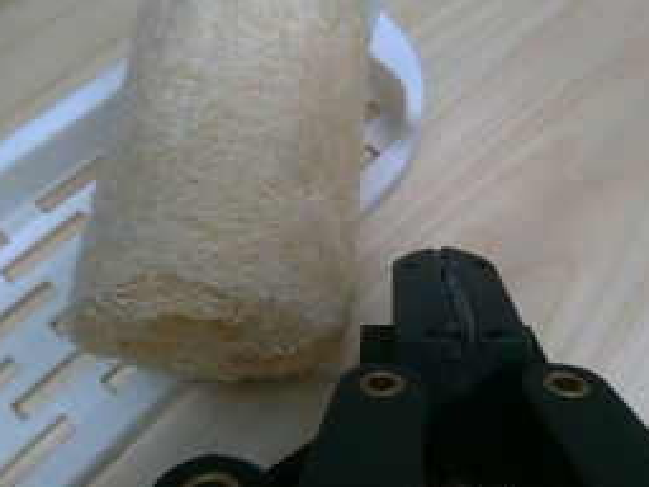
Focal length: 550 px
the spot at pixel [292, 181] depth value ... 3.7 inches
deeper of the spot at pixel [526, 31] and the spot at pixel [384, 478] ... The spot at pixel [526, 31]
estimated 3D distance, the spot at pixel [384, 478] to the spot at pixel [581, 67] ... 6.0 inches
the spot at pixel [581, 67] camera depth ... 6.4 inches
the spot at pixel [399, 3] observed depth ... 6.7 inches
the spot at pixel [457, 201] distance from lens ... 5.7 inches
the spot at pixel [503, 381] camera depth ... 3.0 inches
